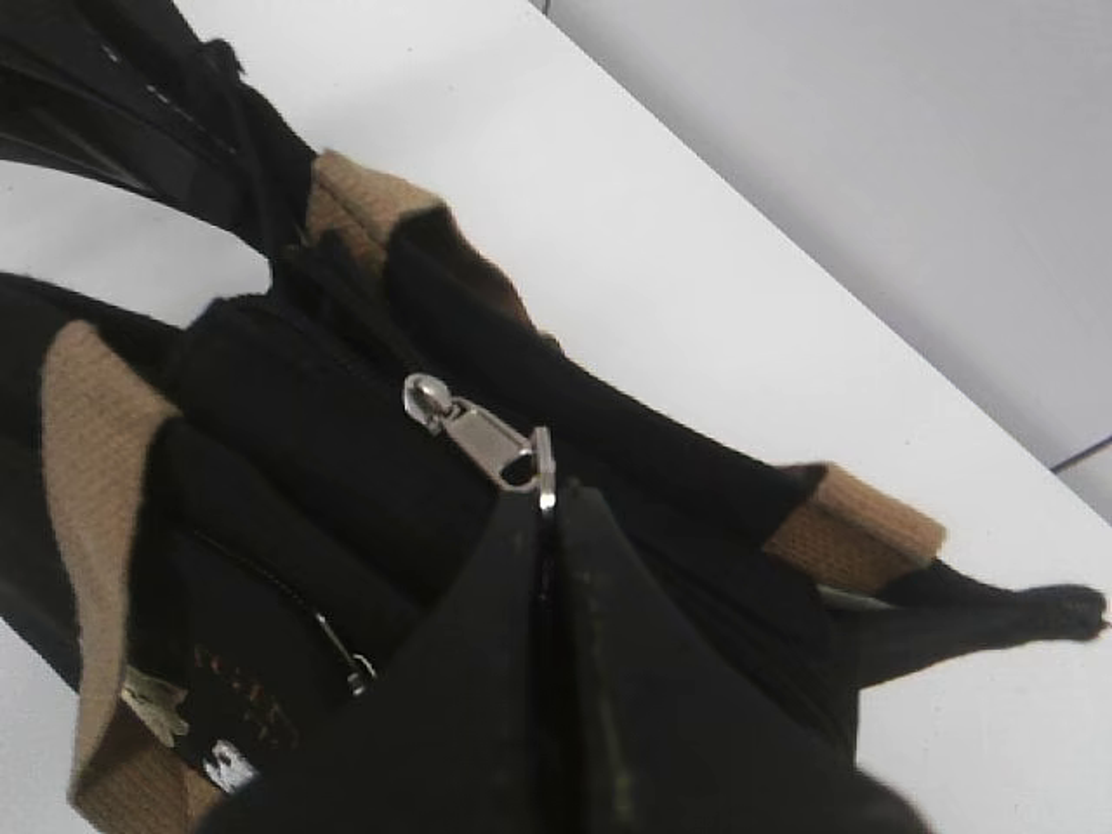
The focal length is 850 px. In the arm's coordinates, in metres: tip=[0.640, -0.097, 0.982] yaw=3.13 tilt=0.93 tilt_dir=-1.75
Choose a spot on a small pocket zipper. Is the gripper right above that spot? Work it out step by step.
Small pocket zipper: at (339, 652)
Going straight down, the gripper lands at: (420, 728)
Offset right in the picture: about -0.028 m
Offset up in the picture: about -0.001 m
Picture right, in the arm's axes = (cos(yaw), sin(yaw)) = (cos(3.13), sin(3.13)) = (-1.000, 0.012)
Picture up, in the arm's axes = (-sin(yaw), cos(yaw)) = (-0.012, -1.000)
Move = offset right * picture right + offset up * picture up = -0.028 * (-1.000, 0.012) + (-0.001) * (-0.012, -1.000) = (0.028, 0.001) m
New position = tip + move = (0.640, -0.097) + (0.028, 0.001) = (0.668, -0.096) m
Distance to move = sqrt(0.028^2 + 0.001^2) = 0.028 m
Lined up (within 0.02 m)? 0.028 >= 0.02, so no
